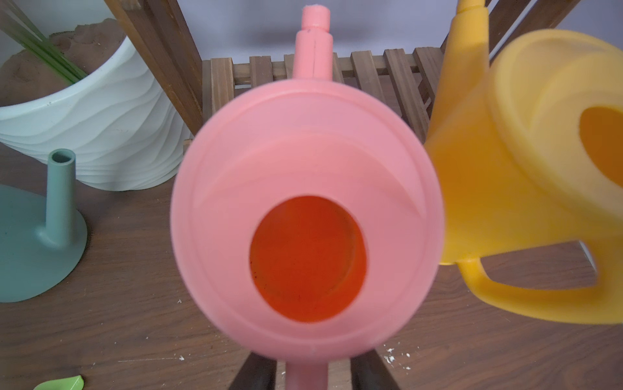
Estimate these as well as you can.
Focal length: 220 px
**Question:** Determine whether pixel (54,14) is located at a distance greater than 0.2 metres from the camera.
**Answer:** yes

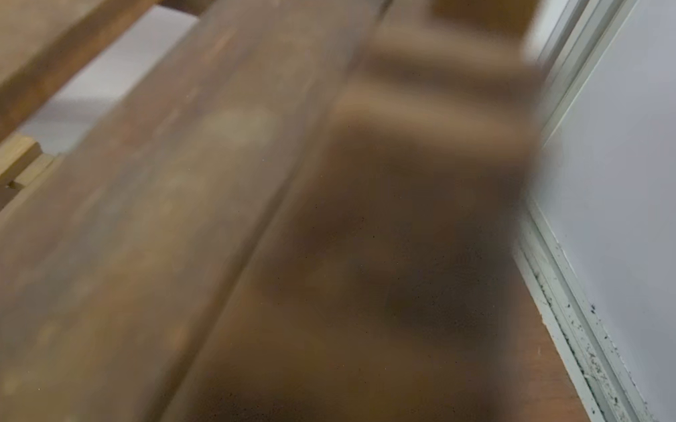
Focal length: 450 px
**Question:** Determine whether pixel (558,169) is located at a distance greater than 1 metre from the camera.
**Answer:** no

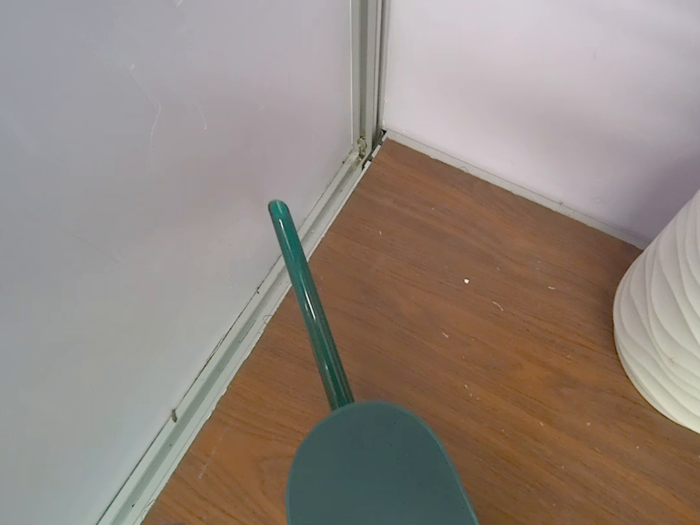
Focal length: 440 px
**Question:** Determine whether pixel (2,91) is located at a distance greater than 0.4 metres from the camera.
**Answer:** no

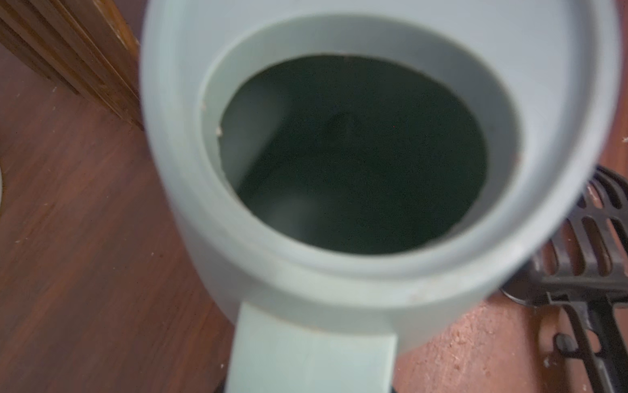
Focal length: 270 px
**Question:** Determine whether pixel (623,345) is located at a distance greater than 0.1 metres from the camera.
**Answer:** yes

